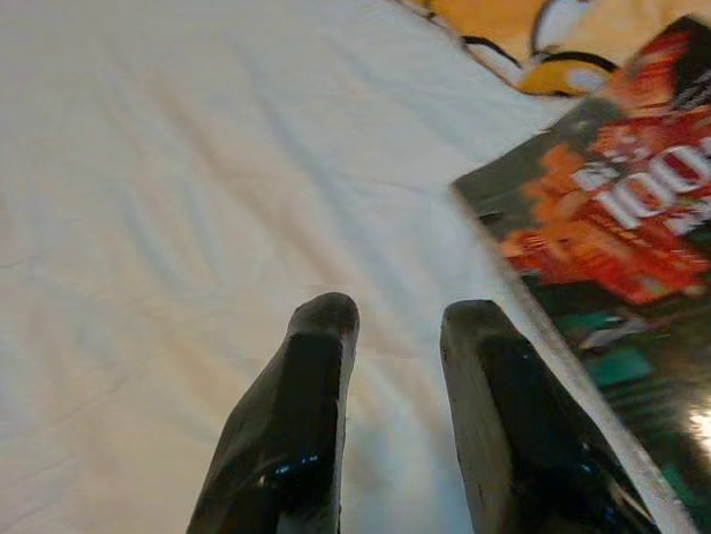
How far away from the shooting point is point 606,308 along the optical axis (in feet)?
0.640

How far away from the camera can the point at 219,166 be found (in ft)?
0.934

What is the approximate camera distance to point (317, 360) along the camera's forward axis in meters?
0.072

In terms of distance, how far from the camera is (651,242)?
0.658ft

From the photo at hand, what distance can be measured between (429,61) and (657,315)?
24.8 cm

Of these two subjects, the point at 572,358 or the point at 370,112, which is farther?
the point at 370,112

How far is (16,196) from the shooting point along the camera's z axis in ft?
0.906

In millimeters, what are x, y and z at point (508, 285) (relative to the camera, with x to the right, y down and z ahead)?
(68, 8, 208)

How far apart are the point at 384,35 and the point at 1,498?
1.230 feet

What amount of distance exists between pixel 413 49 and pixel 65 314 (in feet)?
0.982

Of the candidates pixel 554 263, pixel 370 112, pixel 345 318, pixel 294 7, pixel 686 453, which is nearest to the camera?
pixel 345 318

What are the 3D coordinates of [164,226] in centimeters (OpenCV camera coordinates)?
(-10.3, -2.2, 25.4)

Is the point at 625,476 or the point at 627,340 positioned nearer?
the point at 625,476

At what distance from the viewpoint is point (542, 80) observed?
1.083 feet

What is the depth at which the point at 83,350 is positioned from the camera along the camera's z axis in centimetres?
20.9

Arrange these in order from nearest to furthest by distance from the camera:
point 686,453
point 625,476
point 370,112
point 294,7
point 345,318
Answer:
point 625,476
point 345,318
point 686,453
point 370,112
point 294,7

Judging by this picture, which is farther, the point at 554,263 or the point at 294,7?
the point at 294,7

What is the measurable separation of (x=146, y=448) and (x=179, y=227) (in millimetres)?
117

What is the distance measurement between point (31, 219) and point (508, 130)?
0.932ft

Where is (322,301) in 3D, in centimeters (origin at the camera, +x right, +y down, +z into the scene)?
(-0.7, 0.7, 9.5)

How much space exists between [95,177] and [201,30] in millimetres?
191

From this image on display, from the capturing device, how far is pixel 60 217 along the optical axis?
0.264 m

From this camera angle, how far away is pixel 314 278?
0.736 ft
